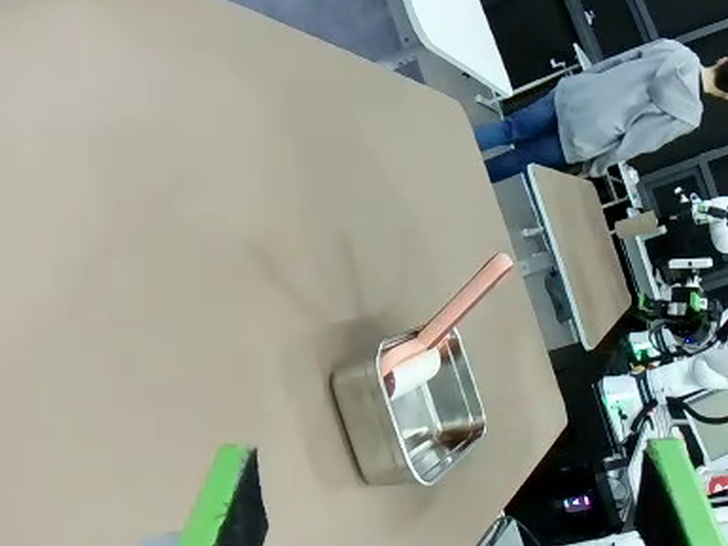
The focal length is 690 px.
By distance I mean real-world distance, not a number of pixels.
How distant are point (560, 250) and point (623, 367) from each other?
1.746 ft

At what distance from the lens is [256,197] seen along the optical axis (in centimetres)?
56.8

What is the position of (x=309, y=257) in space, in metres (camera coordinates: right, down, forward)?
(-0.049, -0.013, 0.605)

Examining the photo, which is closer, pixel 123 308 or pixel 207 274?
pixel 123 308

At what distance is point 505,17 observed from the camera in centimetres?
446.9

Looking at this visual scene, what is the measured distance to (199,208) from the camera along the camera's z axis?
50.2 cm

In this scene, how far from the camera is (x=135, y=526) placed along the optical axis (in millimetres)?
361

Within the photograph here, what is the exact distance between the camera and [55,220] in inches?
15.10

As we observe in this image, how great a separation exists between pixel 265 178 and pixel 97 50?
7.45 inches

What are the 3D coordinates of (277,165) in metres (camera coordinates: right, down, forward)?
(-0.079, -0.096, 0.607)

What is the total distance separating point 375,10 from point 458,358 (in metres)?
3.207

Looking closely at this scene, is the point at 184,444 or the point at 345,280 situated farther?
the point at 345,280

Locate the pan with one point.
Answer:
(407, 414)

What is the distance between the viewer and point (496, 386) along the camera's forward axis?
0.885 metres

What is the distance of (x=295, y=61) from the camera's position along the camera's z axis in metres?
0.697

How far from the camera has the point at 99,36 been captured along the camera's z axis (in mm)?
456

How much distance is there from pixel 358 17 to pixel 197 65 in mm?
2960

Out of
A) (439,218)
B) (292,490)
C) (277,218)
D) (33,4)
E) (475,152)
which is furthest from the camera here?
(475,152)
